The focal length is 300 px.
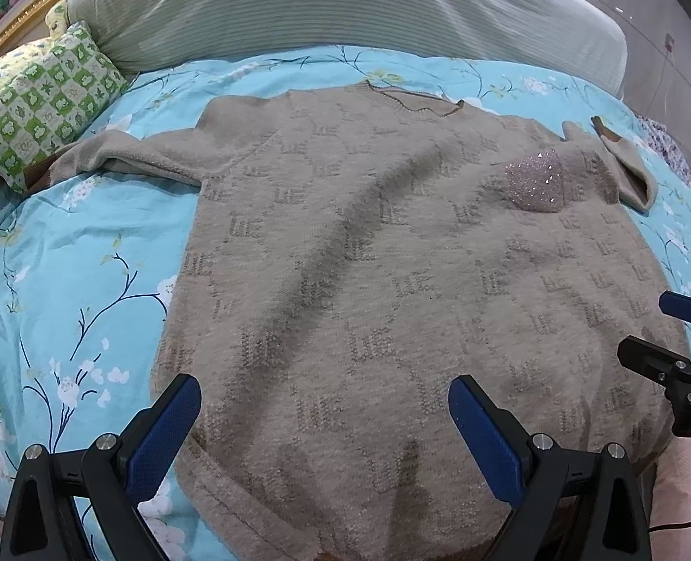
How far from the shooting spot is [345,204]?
8.53 inches

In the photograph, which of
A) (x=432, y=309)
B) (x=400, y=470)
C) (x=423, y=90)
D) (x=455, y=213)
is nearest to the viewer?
(x=400, y=470)

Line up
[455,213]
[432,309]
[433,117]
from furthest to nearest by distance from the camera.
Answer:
1. [433,117]
2. [455,213]
3. [432,309]

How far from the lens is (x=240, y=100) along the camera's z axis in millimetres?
328

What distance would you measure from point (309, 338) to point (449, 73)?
1.845ft

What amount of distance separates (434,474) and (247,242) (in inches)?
7.76

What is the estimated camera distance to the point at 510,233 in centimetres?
21.7

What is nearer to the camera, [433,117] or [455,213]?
[455,213]

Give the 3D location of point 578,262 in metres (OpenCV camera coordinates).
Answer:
(0.194, -0.016, 0.199)

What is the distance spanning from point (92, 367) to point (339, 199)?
215 mm

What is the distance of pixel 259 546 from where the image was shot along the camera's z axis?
3.78 inches

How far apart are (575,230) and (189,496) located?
34.1 cm

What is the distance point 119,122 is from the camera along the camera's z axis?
0.348 metres

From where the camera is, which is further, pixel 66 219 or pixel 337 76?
pixel 337 76

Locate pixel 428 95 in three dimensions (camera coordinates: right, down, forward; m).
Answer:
(0.127, -0.275, 0.384)

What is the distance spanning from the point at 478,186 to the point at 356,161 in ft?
0.372

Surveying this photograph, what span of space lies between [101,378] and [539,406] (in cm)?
27.3

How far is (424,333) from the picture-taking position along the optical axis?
0.174 metres

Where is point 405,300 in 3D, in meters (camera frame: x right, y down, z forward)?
(0.037, 0.012, 0.185)

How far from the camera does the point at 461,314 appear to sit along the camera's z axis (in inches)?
7.15

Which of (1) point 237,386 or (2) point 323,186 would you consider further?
(2) point 323,186

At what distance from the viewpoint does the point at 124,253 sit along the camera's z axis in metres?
0.208

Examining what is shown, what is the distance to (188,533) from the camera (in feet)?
0.341
